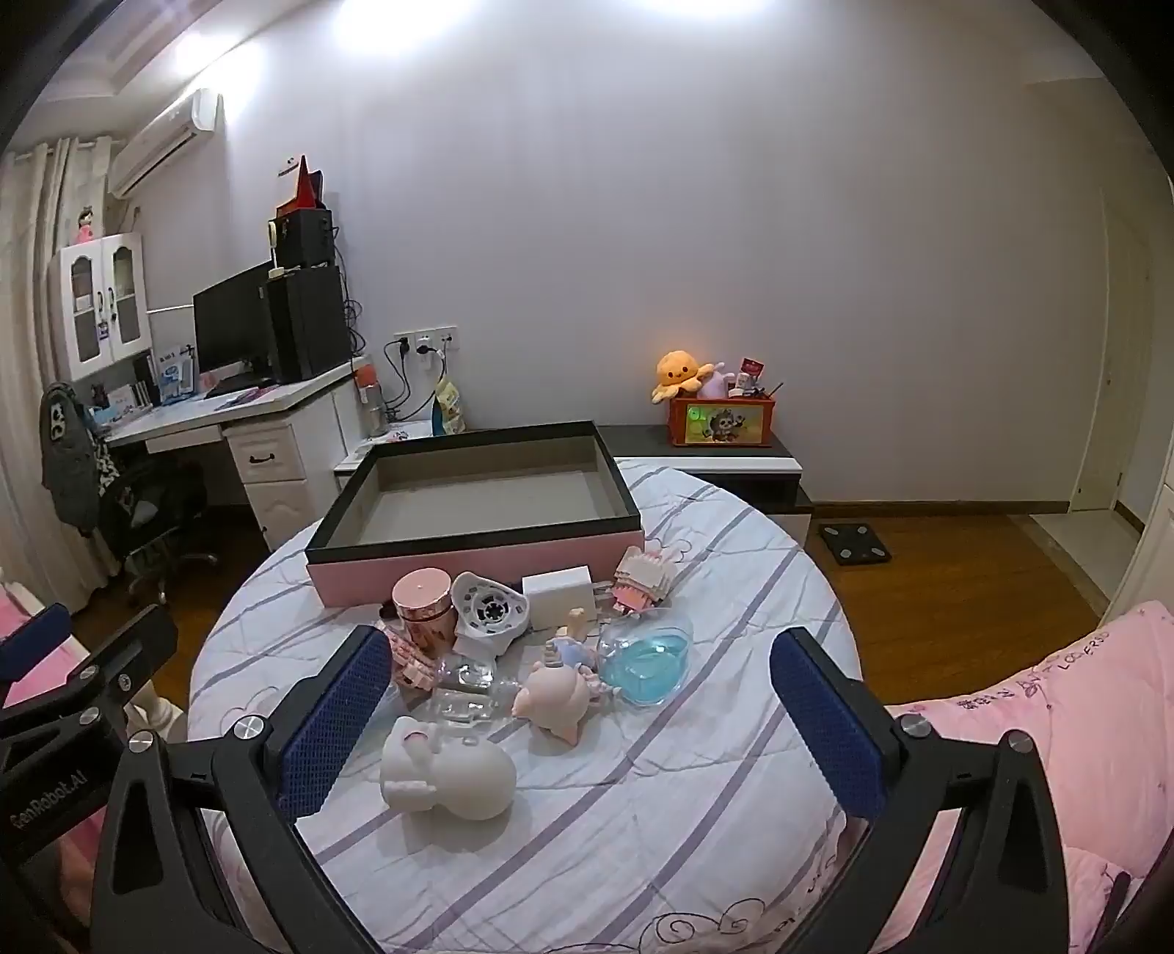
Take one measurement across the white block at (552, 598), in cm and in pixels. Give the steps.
Physical size ≈ 4.6 cm
Endpoints: (530, 603), (593, 591)
Size in pixels = √((593 − 530)² + (603 − 591)²) = 64 px
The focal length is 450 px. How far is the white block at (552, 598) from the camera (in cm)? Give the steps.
Depth = focal length × physical size / size in pixels = 450 × 4.6 / 64 = 32.3 cm
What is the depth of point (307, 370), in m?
1.237
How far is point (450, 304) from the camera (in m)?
1.433
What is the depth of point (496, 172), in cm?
119.5
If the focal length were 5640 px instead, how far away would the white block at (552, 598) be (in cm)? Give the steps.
Depth = focal length × physical size / size in pixels = 5640 × 4.6 / 64 = 405.4 cm
